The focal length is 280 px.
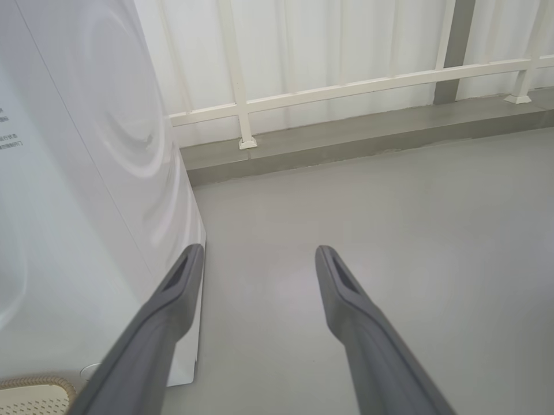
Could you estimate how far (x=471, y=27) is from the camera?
3.941 feet

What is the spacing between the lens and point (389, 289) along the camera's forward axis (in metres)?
0.62

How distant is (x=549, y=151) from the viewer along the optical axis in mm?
1042

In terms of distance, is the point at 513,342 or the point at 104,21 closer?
the point at 104,21

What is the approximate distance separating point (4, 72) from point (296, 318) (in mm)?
564

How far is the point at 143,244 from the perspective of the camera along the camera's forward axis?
1.202ft

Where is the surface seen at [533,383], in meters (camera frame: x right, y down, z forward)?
(0.404, 0.276, 0.437)

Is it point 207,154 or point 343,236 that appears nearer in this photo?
point 343,236

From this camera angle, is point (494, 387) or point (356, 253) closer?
point (494, 387)

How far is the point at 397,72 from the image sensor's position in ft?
4.00

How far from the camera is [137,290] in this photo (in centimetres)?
32.2

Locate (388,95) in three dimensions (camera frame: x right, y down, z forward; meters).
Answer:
(0.492, -0.498, 1.345)

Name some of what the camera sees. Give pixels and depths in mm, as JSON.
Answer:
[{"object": "white railing", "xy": [344, 87], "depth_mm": 1165}, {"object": "machine", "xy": [73, 143], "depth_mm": 252}]

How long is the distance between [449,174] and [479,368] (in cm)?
67.9

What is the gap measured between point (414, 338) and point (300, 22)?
3.613 feet

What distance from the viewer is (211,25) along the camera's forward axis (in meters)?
1.05

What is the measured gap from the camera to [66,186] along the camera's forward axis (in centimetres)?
23.7

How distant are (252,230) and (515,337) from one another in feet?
2.05
